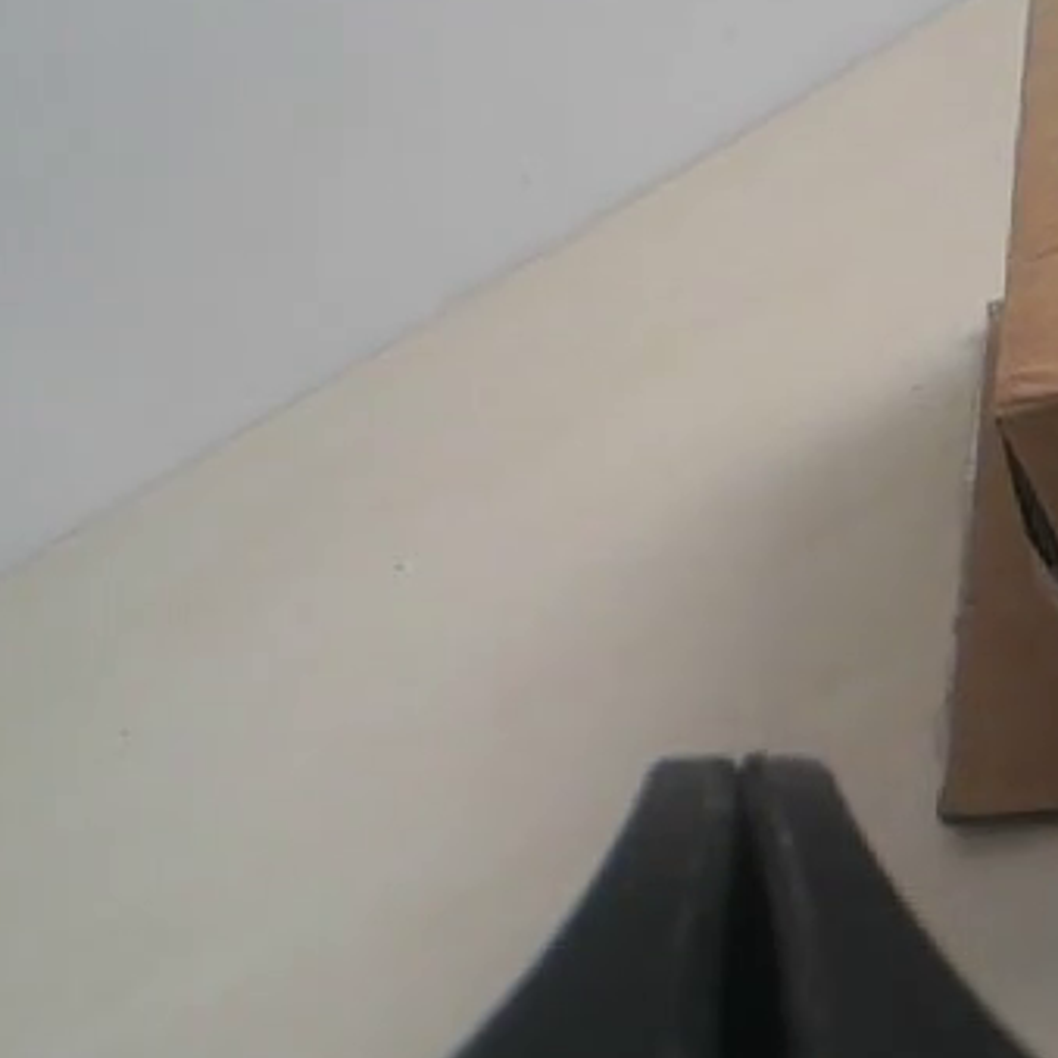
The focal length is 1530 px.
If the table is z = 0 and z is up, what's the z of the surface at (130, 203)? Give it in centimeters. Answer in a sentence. Its height is 11.6 cm.
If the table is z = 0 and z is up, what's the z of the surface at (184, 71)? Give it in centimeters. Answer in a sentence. Its height is 14.8 cm.
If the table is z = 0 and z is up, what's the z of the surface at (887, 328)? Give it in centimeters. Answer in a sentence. Its height is 0.0 cm.
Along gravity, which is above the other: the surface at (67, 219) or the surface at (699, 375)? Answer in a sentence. The surface at (67, 219) is higher.
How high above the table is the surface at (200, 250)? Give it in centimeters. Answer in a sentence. Its height is 8.4 cm.
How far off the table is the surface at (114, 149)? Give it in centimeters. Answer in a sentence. It's 13.7 cm up.
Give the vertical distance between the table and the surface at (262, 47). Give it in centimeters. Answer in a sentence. It's 14.0 cm up.
